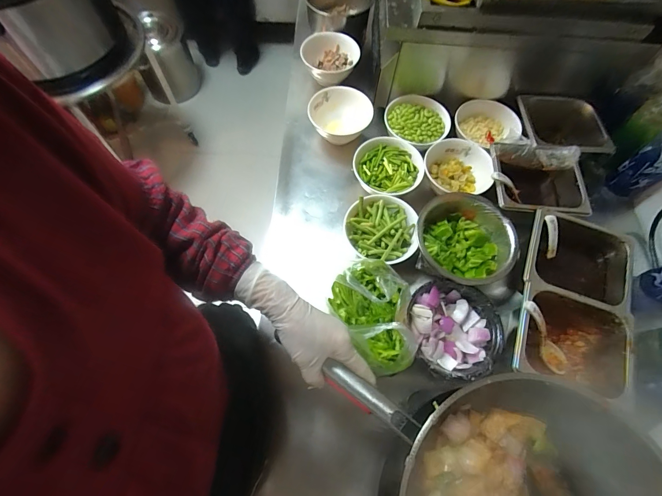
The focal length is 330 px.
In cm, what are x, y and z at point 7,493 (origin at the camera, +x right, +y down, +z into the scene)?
(-14.8, 11.2, 15.3)

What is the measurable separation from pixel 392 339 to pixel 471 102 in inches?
23.12

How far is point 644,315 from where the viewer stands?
0.708m

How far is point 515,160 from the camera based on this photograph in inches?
27.43

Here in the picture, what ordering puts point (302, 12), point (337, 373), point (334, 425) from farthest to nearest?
point (302, 12)
point (334, 425)
point (337, 373)

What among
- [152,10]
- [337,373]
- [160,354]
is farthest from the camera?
[152,10]

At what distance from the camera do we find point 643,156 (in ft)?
2.188

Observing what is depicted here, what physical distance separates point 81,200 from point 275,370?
1.492 feet

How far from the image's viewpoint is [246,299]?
38.6 centimetres

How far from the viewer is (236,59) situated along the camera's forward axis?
2011 millimetres

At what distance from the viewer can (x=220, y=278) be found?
377mm

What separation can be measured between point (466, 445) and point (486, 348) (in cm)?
20.3

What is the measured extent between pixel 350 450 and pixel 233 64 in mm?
2173

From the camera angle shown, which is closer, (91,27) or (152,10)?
(91,27)

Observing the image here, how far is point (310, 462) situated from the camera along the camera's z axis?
53.2 cm

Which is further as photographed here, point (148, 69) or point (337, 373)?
point (148, 69)

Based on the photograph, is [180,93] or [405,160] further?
[180,93]

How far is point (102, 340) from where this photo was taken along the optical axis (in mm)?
205

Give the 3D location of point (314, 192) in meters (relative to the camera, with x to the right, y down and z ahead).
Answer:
(-0.037, -0.123, 0.742)

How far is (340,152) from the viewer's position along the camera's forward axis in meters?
0.782

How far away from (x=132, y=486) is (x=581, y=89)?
1004mm

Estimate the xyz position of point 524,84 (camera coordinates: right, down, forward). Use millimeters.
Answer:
(441, -372, 763)

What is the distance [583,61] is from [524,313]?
0.563 meters
